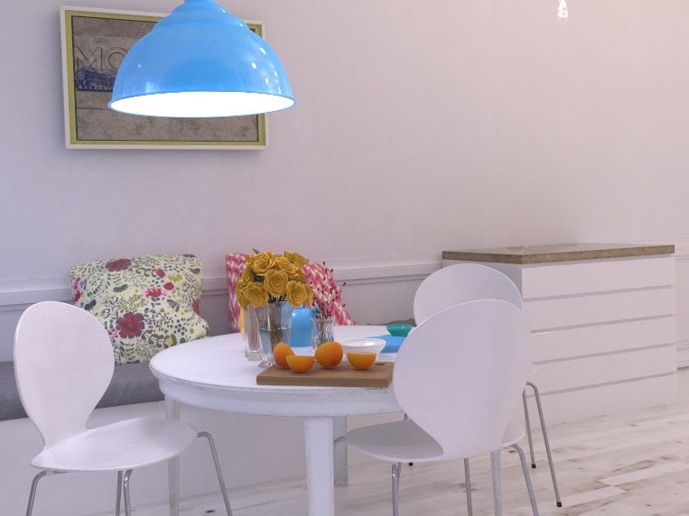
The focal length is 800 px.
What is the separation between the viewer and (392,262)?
171 inches

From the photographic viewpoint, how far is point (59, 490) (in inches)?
112

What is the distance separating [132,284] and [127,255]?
0.38 meters

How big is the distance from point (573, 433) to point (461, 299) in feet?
3.25

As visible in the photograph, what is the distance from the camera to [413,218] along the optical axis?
4405 millimetres

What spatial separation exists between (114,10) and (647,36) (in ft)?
11.2

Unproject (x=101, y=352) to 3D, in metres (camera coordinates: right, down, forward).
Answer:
(-0.75, 0.29, 2.45)

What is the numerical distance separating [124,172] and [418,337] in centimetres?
213

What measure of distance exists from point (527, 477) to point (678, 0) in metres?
4.18

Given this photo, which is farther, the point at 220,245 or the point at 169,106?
the point at 220,245

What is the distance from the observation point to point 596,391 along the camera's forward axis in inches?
162

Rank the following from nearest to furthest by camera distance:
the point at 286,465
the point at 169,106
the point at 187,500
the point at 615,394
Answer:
the point at 169,106, the point at 187,500, the point at 286,465, the point at 615,394

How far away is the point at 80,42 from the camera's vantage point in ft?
11.4

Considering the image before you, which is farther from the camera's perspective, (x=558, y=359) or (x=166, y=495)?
(x=558, y=359)

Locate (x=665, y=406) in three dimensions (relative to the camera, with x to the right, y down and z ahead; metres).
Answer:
(1.68, 0.78, 4.31)

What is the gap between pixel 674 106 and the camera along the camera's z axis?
5.32 m

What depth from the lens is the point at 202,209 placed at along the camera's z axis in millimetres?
3838

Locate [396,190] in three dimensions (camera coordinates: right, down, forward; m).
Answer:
(0.28, -0.36, 4.35)

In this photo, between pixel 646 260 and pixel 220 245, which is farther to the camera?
pixel 646 260

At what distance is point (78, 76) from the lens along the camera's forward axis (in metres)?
3.48

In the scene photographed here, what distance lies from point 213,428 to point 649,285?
96.8 inches

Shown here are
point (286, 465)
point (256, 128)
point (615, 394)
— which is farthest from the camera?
point (615, 394)

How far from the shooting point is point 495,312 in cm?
205
